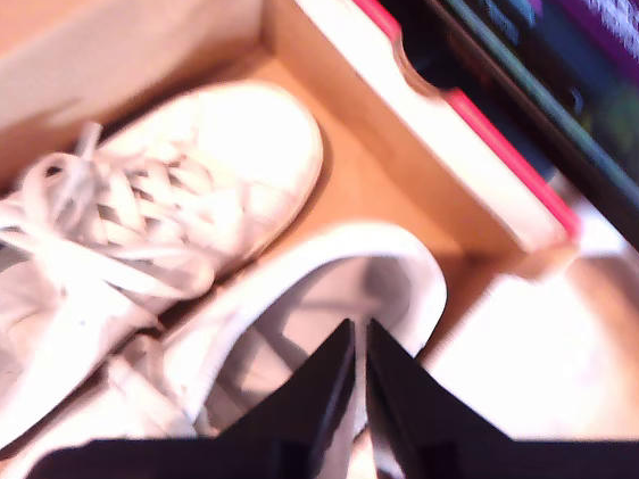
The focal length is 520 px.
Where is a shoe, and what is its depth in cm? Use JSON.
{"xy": [123, 229], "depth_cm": 21.6}
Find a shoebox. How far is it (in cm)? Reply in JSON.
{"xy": [96, 34], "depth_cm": 21.8}
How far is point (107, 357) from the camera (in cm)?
21.7
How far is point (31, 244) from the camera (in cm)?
19.4
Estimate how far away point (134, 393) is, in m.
0.200
